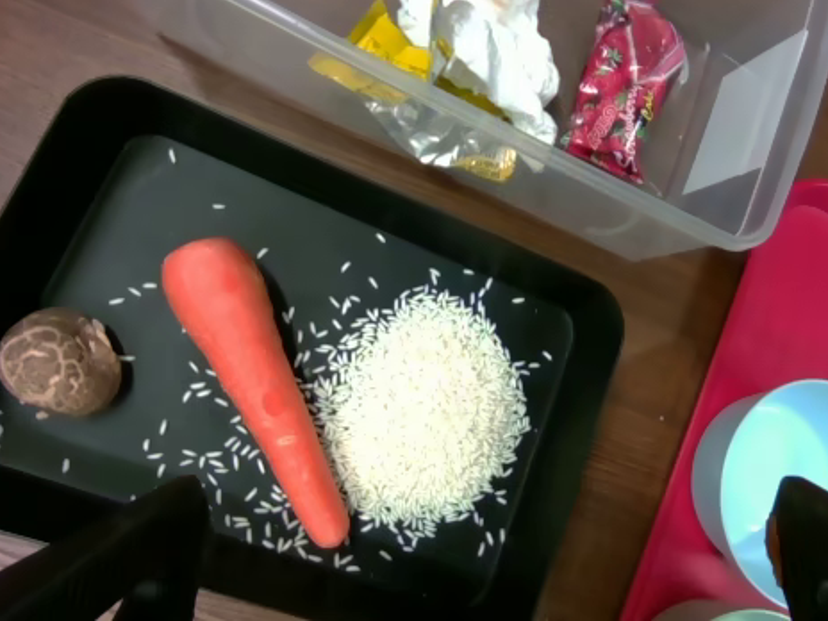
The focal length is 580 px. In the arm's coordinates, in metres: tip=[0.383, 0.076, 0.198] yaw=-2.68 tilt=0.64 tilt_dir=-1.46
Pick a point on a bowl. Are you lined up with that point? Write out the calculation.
Bowl: pixel (805, 430)
Spot straight below the gripper: (392, 423)
Gap right in the image ~ 0.245 m
Gap up in the image ~ -0.007 m
Image right, in the arm's axes = (cos(yaw), sin(yaw)) = (cos(-2.68), sin(-2.68)) = (-0.895, -0.445)
Image up, in the arm's axes = (-sin(yaw), cos(yaw)) = (0.445, -0.895)
Move = gap right * image right + gap up * image up = 0.245 * (-0.895, -0.445) + (-0.007) * (0.445, -0.895) = (-0.222, -0.103) m
New position = tip + move = (0.383, 0.076) + (-0.222, -0.103) = (0.161, -0.027) m
Distance to move = sqrt((-0.222)**2 + (-0.103)**2) = 0.245 m
Lined up (within 0.02 m)? 0.245 >= 0.02, so no
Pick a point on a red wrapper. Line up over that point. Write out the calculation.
Red wrapper: pixel (634, 65)
Spot straight below the gripper: (392, 423)
Gap right in the image ~ 0.123 m
Gap up in the image ~ 0.194 m
Image right, in the arm's axes = (cos(yaw), sin(yaw)) = (cos(-2.68), sin(-2.68)) = (-0.895, -0.445)
Image up, in the arm's axes = (-sin(yaw), cos(yaw)) = (0.445, -0.895)
Move = gap right * image right + gap up * image up = 0.123 * (-0.895, -0.445) + 0.194 * (0.445, -0.895) = (-0.024, -0.228) m
New position = tip + move = (0.383, 0.076) + (-0.024, -0.228) = (0.359, -0.152) m
Distance to move = sqrt((-0.024)**2 + (-0.228)**2) = 0.229 m
Lined up before the move (within 0.02 m)? 0.229 >= 0.02, so no
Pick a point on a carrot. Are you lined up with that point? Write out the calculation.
Carrot: pixel (211, 275)
Spot straight below the gripper: (392, 423)
Gap right in the image ~ -0.081 m
Gap up in the image ~ 0.064 m
Image right, in the arm's axes = (cos(yaw), sin(yaw)) = (cos(-2.68), sin(-2.68)) = (-0.895, -0.445)
Image up, in the arm's axes = (-sin(yaw), cos(yaw)) = (0.445, -0.895)
Move = gap right * image right + gap up * image up = -0.081 * (-0.895, -0.445) + 0.064 * (0.445, -0.895) = (0.101, -0.021) m
New position = tip + move = (0.383, 0.076) + (0.101, -0.021) = (0.484, 0.055) m
Distance to move = sqrt(0.101**2 + (-0.021)**2) = 0.103 m
Lined up (within 0.02 m)? 0.103 >= 0.02, so no
